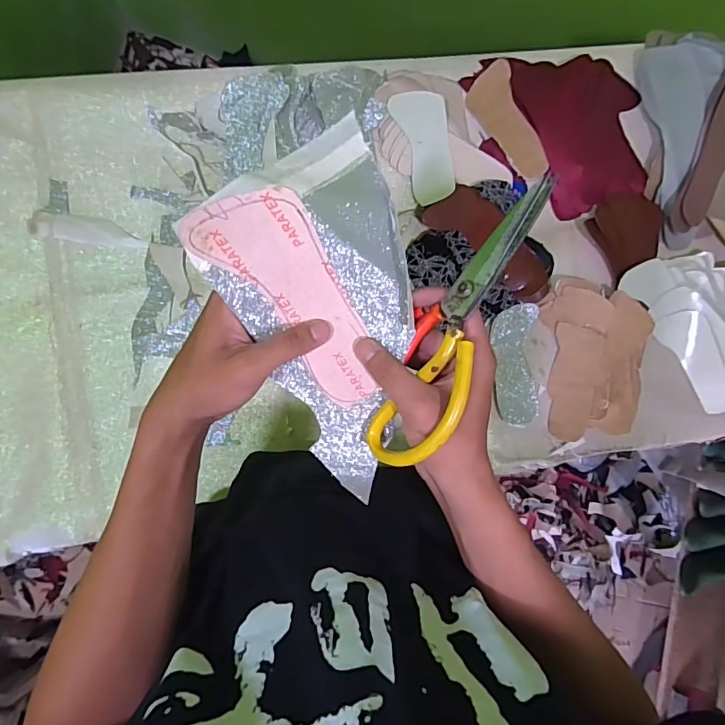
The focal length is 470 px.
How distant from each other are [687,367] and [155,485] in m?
0.741

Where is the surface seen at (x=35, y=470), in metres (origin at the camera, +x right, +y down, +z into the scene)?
(-0.420, 0.139, 0.607)

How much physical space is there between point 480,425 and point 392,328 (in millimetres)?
91

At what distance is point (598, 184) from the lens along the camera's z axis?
68.9 centimetres

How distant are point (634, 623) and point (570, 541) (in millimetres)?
350

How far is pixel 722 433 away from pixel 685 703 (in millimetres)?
950

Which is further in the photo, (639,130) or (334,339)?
(639,130)

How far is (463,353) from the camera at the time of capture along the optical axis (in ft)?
0.990

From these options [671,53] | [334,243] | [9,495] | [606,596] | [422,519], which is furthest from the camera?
[606,596]

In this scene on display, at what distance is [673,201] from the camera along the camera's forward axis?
0.685 metres

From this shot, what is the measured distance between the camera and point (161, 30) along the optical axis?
4.412ft

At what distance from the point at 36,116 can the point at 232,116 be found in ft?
0.829

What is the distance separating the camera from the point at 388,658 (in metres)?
0.253

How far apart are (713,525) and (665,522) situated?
0.804ft

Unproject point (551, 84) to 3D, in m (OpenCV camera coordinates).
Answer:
(0.267, -0.393, 0.668)

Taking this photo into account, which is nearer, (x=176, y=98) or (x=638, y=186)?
(x=176, y=98)

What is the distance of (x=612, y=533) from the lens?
1474 millimetres

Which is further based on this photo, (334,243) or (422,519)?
(422,519)

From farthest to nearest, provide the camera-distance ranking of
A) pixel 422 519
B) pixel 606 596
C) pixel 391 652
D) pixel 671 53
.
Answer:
1. pixel 606 596
2. pixel 671 53
3. pixel 422 519
4. pixel 391 652

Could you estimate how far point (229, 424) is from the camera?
25.17 inches

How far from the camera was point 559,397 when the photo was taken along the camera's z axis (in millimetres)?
692

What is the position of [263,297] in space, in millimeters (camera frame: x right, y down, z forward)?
(-65, -43, 311)

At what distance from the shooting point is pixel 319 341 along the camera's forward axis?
1.057 feet
